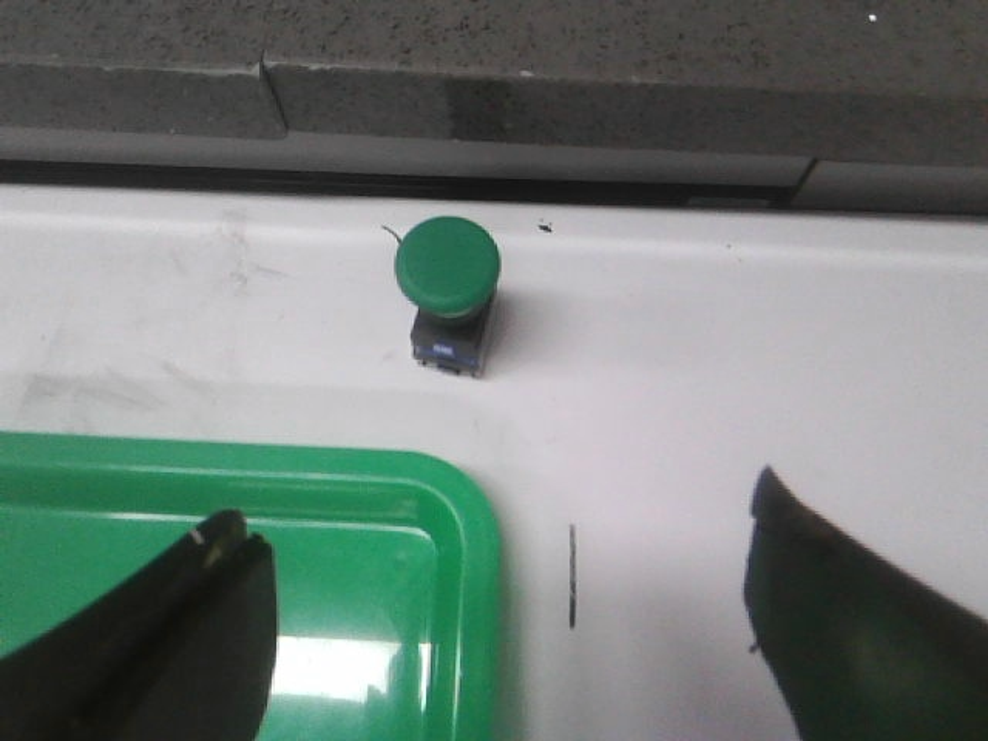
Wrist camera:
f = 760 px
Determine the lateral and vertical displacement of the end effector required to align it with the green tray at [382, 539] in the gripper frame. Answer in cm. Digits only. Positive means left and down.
[4.7, 10.5]
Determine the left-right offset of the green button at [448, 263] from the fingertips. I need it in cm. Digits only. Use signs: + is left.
1.9
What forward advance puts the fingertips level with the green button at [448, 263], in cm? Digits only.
16.5
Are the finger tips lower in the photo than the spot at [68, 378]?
yes
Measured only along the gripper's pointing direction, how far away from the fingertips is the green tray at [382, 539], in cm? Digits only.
15.9
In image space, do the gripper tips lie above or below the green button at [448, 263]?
below
